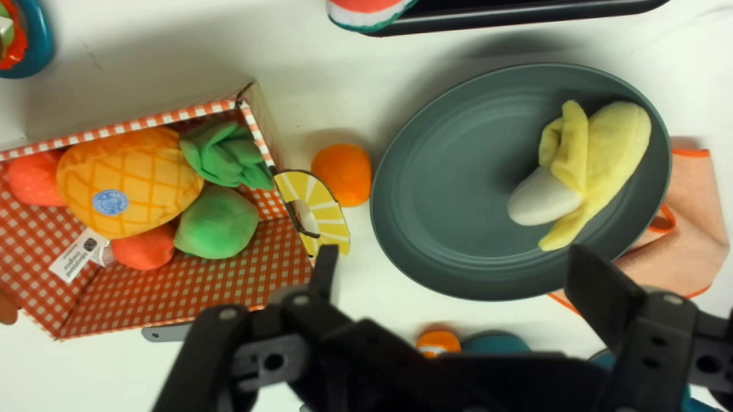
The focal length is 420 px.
(1) camera to the spot at (x=66, y=93) distance pls
Answer in a sentence.
Solution: It's 34.4 cm away.
(2) Please report the distance between the lens and the banana plushie. Answer in a sentence.
Solution: I'd estimate 30.7 cm.
(3) Measure how far the spot at (x=613, y=22) and the cloth at pixel (x=689, y=229) are from each other. Tell me briefly.
Solution: Approximately 23.7 cm.
(4) Give me the range from the camera to the spot at (x=338, y=56). Tell me briefly.
Solution: Roughly 32.6 cm from the viewpoint.
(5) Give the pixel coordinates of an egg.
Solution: I can't answer that: there isn't an egg in the photo.
(6) Where in the image do you see the gray plate, and how far from the camera (in centimetres)?
Solution: (x=453, y=177), 39.0 cm
